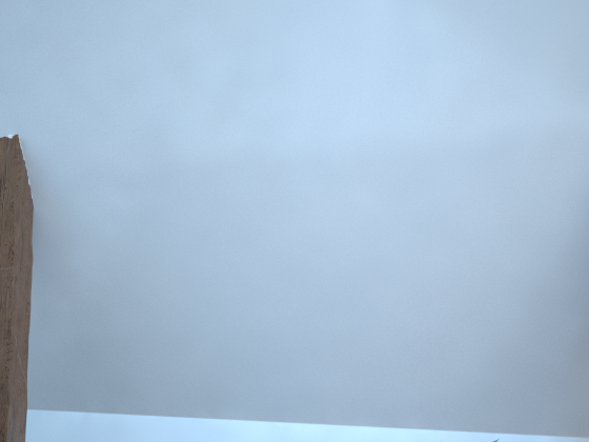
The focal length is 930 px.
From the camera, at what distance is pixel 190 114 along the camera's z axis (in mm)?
3157

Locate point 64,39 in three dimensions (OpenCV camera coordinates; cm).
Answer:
(-77, -61, 312)

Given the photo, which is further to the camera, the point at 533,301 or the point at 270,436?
the point at 270,436

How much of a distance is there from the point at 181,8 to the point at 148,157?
0.54m

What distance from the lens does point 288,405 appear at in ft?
11.8

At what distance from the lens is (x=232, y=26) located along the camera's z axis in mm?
3009

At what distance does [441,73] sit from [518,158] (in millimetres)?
373

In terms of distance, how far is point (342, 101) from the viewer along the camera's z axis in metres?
3.05

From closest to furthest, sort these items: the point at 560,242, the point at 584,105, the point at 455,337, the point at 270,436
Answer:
the point at 584,105 → the point at 560,242 → the point at 455,337 → the point at 270,436

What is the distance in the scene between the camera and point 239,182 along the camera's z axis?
10.6 ft

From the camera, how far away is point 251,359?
354 cm

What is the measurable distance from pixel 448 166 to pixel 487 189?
15 cm

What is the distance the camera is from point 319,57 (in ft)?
9.86

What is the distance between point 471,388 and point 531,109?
1.07 meters

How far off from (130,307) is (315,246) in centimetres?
78

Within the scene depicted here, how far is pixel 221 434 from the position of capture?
3.67m

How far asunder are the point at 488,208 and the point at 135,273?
130cm

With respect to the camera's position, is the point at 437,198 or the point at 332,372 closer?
the point at 437,198

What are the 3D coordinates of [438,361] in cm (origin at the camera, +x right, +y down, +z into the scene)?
(52, 51, 341)

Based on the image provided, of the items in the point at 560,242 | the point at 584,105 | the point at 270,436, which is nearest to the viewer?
the point at 584,105

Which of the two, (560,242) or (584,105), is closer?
(584,105)

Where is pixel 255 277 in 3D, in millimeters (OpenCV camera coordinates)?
(-144, 205, 3386)

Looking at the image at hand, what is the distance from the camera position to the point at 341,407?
11.7ft
